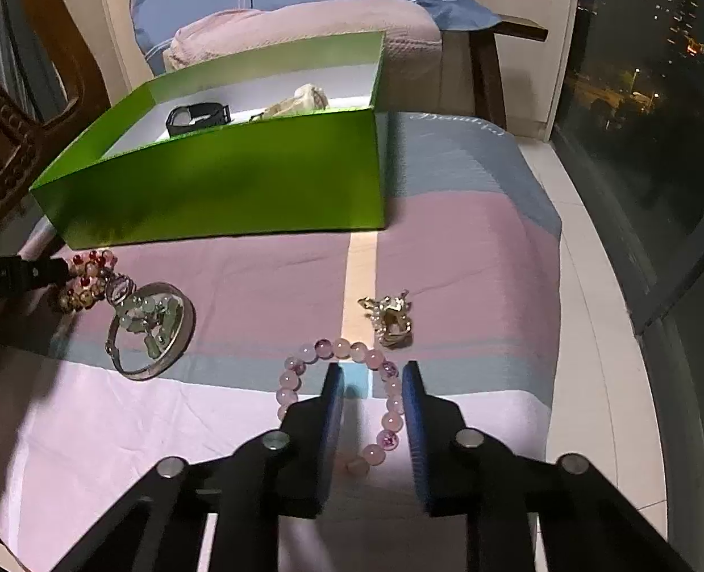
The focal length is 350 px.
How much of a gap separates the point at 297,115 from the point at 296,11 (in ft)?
1.448

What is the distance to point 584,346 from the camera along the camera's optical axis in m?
0.577

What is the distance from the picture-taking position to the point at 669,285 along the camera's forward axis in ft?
1.526

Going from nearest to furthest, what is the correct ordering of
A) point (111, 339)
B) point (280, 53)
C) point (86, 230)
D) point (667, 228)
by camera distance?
1. point (111, 339)
2. point (86, 230)
3. point (280, 53)
4. point (667, 228)

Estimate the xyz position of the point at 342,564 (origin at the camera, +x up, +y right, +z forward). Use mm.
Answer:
(-101, -5, 97)

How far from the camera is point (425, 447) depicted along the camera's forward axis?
78 mm

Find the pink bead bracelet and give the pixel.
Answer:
(344,387)

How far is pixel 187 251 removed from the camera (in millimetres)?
206

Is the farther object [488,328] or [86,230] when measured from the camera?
[86,230]

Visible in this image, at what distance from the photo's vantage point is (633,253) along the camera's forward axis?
61.6 centimetres

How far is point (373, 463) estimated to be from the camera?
0.121 m

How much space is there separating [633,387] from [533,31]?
2.700 ft

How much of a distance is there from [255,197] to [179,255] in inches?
2.68

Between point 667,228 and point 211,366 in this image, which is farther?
point 667,228

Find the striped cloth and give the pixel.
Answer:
(463,267)

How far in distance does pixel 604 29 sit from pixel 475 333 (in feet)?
3.458

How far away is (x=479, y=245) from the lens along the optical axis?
0.176 m

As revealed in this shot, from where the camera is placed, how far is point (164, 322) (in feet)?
0.559

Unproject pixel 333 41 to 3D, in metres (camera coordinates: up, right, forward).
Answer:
(0.234, -0.022, 0.275)
